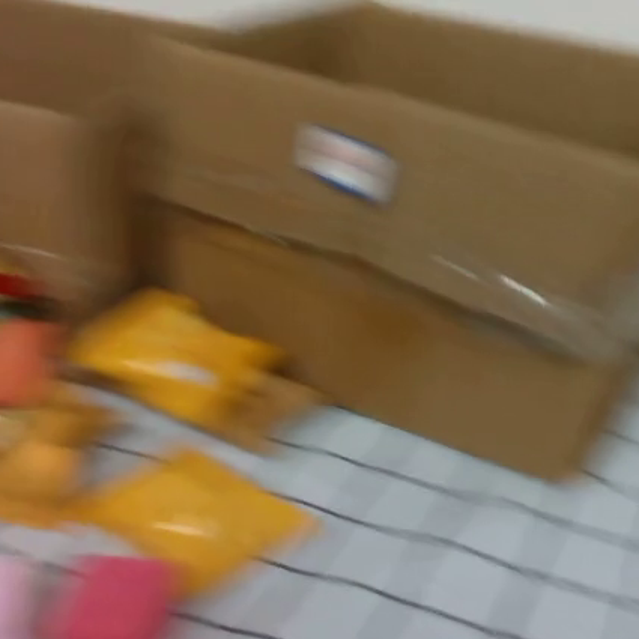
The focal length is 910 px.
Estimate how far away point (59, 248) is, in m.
0.466
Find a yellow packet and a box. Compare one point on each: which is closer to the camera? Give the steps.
Yellow packet: pixel (175, 361), depth ≈ 46.2 cm
Box: pixel (456, 191), depth ≈ 39.6 cm
Comparison: 39.6 < 46.2
Answer: box
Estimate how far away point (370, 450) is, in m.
0.486
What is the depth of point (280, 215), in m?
0.452
